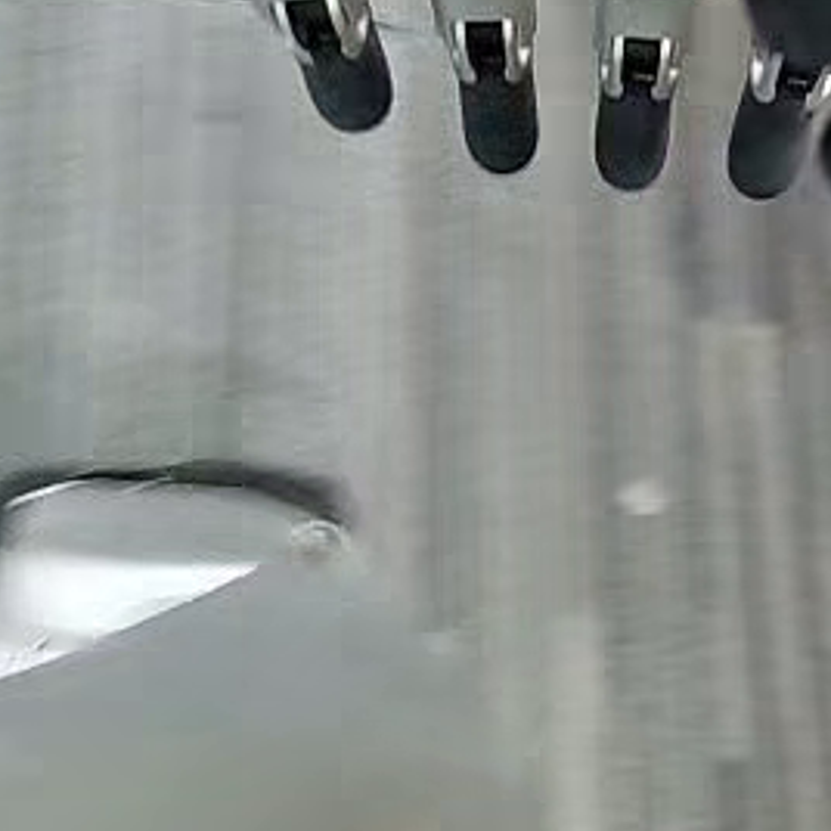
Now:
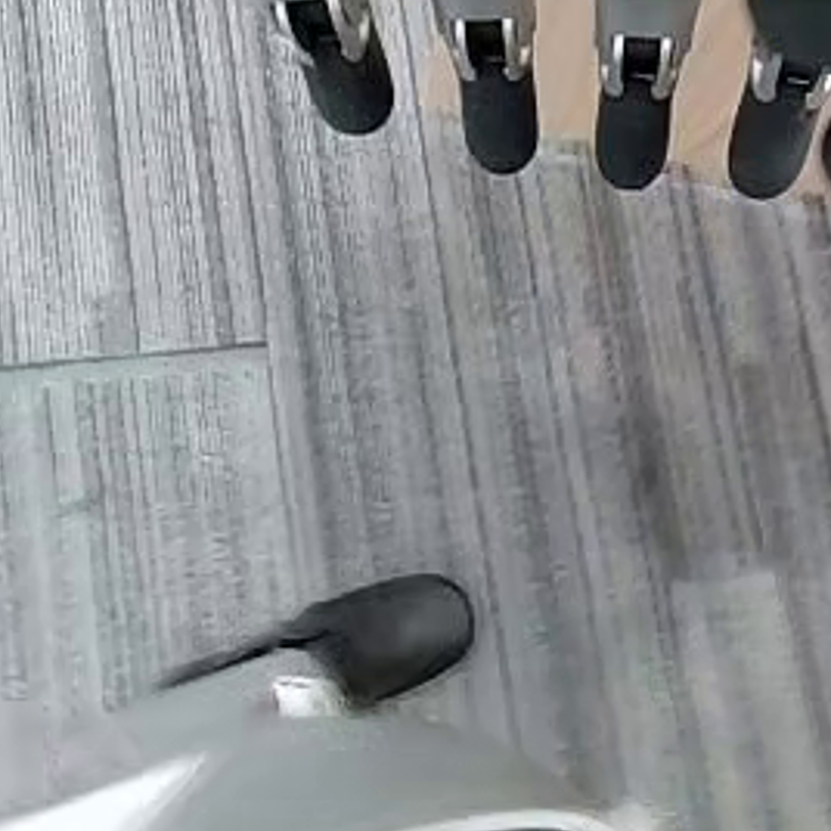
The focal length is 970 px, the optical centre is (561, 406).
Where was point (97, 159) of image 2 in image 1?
out of view
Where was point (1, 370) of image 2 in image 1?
out of view
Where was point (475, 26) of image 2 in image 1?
on the gripper
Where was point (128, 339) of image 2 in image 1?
out of view
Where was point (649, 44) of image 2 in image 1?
on the gripper
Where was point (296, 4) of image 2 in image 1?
on the gripper
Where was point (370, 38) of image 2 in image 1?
on the gripper
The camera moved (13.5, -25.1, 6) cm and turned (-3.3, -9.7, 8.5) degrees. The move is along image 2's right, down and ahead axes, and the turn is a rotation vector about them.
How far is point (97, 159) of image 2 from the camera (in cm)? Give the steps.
In image 1: out of view, so can't triangulate
Depth ≈ 60.4 cm
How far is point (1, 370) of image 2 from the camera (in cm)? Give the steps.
In image 1: out of view, so can't triangulate
Depth ≈ 57.1 cm
